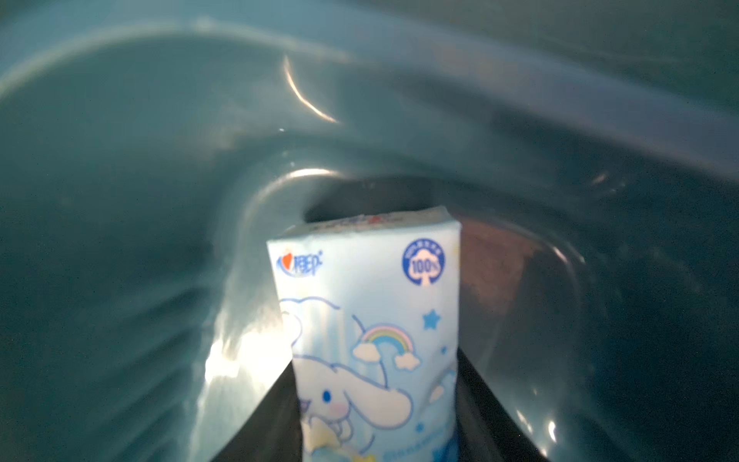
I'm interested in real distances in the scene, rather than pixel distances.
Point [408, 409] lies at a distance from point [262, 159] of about 8cm.
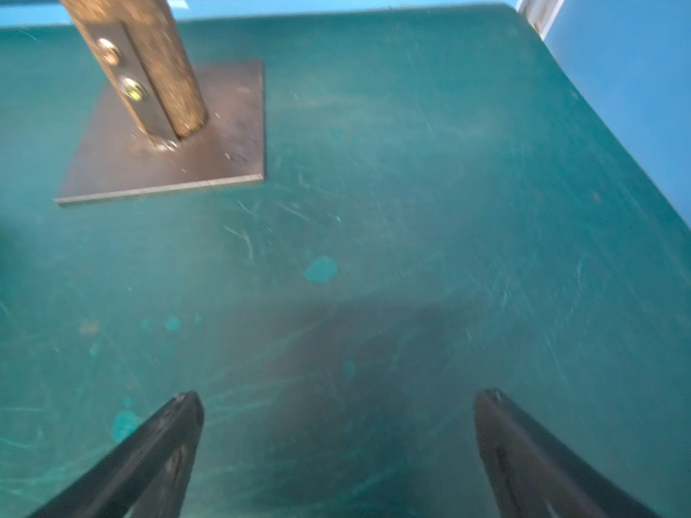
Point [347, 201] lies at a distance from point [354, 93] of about 12cm.
